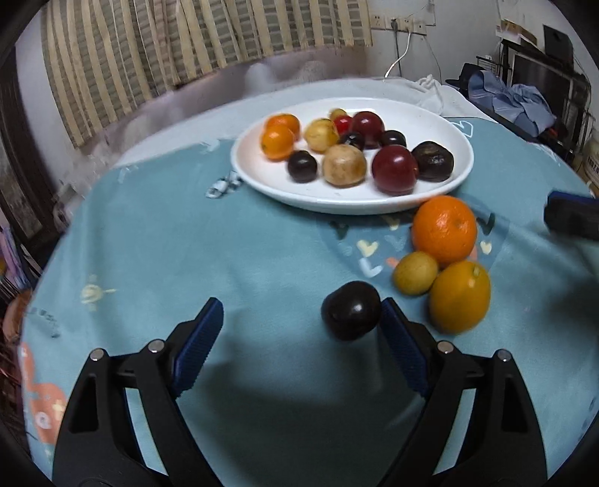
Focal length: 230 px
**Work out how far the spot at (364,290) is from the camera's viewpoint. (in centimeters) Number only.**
10.7

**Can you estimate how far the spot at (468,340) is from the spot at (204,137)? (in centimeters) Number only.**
45.4

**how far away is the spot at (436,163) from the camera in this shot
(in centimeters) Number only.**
16.6

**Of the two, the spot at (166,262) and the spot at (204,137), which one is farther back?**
spot at (204,137)

